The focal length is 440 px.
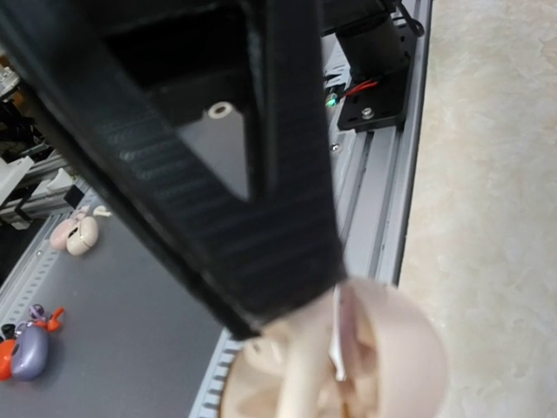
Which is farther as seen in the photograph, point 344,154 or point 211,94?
point 344,154

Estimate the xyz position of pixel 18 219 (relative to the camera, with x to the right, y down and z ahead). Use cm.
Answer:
(-45.9, 1.7, 73.3)

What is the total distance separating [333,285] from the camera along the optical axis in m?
0.060

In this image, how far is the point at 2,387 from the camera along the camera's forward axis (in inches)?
16.90

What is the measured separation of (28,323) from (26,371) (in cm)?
8.0

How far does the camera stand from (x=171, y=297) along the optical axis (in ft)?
1.294

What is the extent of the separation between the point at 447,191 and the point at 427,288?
0.086 meters

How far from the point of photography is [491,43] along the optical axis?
0.425 meters

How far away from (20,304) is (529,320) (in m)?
0.576

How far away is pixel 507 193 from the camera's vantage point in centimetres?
29.3

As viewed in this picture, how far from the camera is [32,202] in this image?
706mm

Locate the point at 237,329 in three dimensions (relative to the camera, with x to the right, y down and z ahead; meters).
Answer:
(-0.006, 0.021, 0.076)

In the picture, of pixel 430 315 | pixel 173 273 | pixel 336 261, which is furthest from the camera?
pixel 430 315

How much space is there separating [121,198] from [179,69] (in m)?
0.036

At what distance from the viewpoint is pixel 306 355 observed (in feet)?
0.206

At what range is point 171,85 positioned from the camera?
9.8 centimetres

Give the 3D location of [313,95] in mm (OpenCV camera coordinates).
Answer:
(6, -17, 66)

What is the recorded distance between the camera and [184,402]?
1.006 ft

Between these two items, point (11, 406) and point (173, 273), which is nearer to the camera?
point (173, 273)

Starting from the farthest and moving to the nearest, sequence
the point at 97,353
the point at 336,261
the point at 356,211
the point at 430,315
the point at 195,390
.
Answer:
1. the point at 97,353
2. the point at 356,211
3. the point at 195,390
4. the point at 430,315
5. the point at 336,261

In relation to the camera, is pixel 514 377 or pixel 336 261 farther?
pixel 514 377

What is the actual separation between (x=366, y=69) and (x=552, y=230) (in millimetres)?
269

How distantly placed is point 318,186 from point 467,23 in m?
0.515
